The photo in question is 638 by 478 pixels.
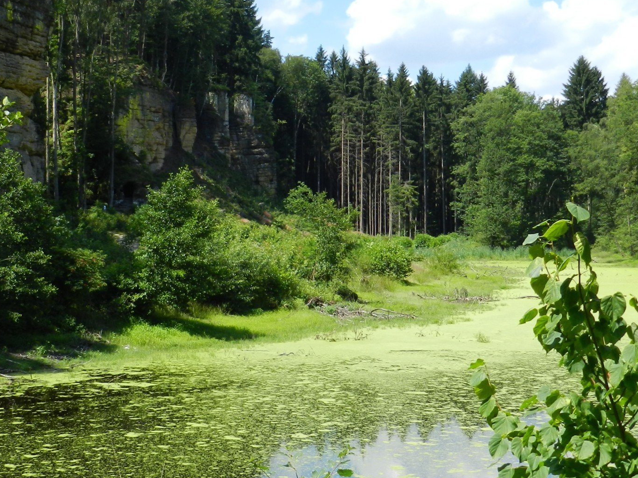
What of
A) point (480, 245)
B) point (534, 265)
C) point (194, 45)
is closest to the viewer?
point (534, 265)

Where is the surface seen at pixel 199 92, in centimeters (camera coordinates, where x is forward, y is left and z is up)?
(5147, 808, 995)

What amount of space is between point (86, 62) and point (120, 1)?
617cm

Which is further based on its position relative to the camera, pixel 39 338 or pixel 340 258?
pixel 340 258

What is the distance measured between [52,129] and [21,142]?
8.09 metres

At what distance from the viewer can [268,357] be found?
16.4 meters

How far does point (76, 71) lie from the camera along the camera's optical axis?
1423 inches

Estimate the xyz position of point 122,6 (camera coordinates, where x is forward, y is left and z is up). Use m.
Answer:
(41.48, 10.89, 12.94)

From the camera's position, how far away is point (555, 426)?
2.48 metres

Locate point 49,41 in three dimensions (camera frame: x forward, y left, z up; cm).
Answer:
(3429, 1247, 917)

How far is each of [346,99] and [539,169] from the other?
18955 mm

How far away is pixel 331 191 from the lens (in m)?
76.7

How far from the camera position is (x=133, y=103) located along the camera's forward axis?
41.0 meters

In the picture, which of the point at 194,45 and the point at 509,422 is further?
the point at 194,45

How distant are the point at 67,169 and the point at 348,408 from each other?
25865mm

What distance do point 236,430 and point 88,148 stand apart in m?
29.2

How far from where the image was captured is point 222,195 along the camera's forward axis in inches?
1883

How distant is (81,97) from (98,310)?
20.9 metres

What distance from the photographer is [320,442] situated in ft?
29.6

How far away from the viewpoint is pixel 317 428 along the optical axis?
384 inches

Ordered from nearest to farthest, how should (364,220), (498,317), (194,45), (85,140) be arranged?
(498,317)
(85,140)
(194,45)
(364,220)

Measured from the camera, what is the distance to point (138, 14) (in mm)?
45835

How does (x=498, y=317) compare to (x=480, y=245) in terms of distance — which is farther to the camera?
(x=480, y=245)
